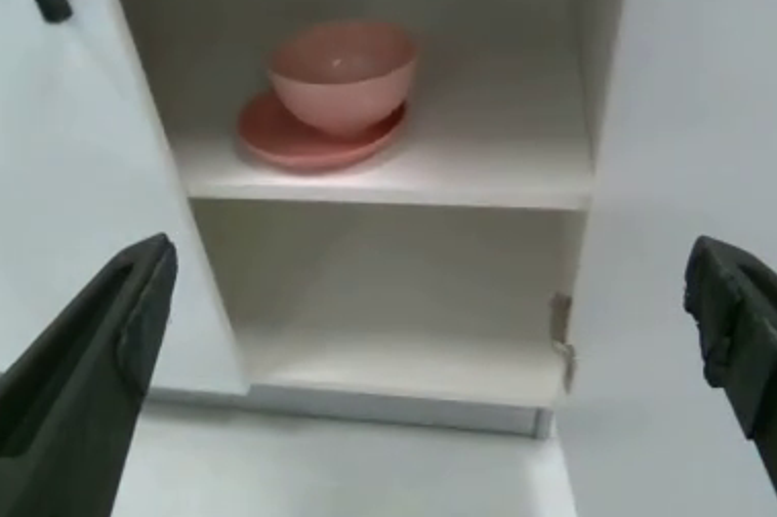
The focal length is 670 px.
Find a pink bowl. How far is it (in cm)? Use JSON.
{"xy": [343, 66], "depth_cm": 65.7}
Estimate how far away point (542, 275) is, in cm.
84.9
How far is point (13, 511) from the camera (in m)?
0.07
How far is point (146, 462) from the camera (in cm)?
85.8
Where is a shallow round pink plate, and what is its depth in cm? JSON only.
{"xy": [279, 138], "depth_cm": 62.3}
